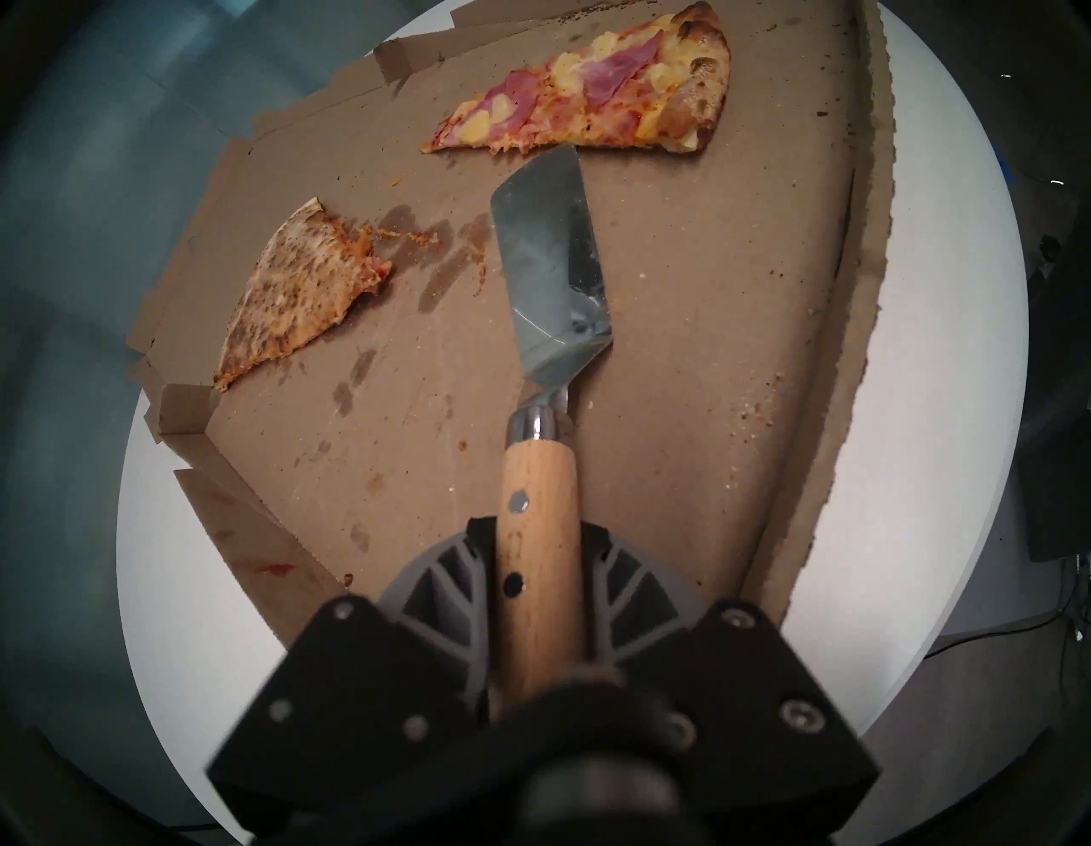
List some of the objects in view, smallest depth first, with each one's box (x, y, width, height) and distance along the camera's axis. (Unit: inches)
1. brown cardboard pizza box: [130, 0, 763, 620]; 5.5 in
2. pizza slice: [421, 0, 309, 153]; 6.7 in
3. pizza slice: [214, 198, 178, 193]; 11.0 in

